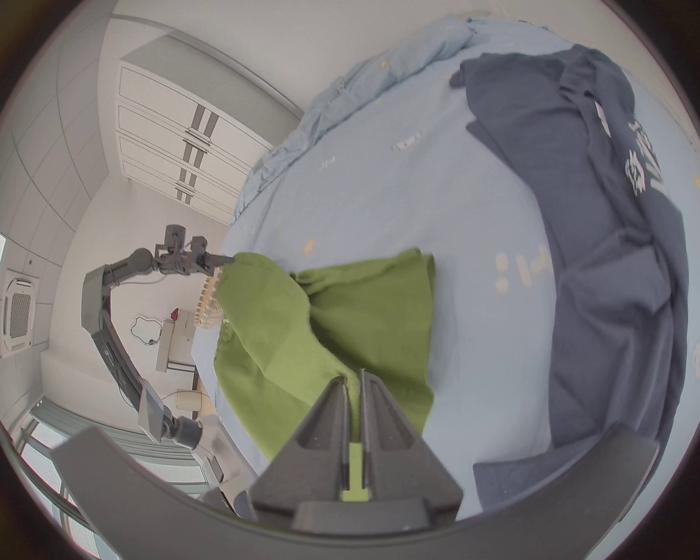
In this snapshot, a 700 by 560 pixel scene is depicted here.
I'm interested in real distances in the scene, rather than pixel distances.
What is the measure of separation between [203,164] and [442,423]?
6.902 feet

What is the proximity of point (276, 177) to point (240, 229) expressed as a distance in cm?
35.1

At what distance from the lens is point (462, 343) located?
0.129 metres

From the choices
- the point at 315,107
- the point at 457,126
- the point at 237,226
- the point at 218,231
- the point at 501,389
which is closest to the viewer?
the point at 501,389

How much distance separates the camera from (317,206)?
0.361 m

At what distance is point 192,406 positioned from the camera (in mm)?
2007

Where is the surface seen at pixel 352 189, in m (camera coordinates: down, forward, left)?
(-0.154, 0.302, -0.005)

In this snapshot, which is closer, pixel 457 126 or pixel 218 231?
pixel 457 126

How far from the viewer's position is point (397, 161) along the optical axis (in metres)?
0.248

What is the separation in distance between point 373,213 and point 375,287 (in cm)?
11.6

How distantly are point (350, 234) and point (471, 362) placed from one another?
211 mm

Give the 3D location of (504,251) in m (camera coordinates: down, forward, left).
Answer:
(-0.023, 0.126, -0.127)

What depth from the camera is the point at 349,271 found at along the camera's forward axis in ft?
0.678

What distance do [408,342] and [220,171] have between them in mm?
1989

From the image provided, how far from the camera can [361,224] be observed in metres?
0.255

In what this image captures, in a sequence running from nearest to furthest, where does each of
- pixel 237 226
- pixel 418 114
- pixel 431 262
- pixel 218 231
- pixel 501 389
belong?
pixel 501 389, pixel 431 262, pixel 418 114, pixel 237 226, pixel 218 231

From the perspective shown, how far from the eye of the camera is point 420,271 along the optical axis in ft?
0.510

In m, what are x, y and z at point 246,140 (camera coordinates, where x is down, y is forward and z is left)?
(-1.018, 1.070, 0.744)

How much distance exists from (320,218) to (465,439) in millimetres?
361

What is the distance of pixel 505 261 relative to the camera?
0.405ft

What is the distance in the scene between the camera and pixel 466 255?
0.148 meters

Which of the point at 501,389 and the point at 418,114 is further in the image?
the point at 418,114

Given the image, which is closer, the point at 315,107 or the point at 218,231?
the point at 315,107
